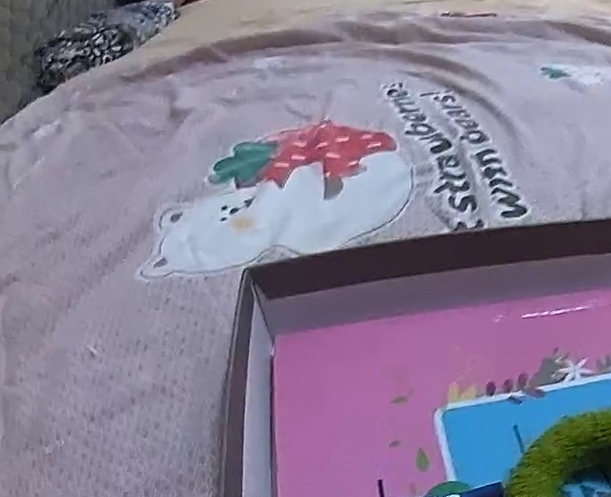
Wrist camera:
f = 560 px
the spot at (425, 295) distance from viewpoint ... 22 centimetres
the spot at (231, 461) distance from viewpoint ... 16 centimetres
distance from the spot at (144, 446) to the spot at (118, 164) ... 27 centimetres
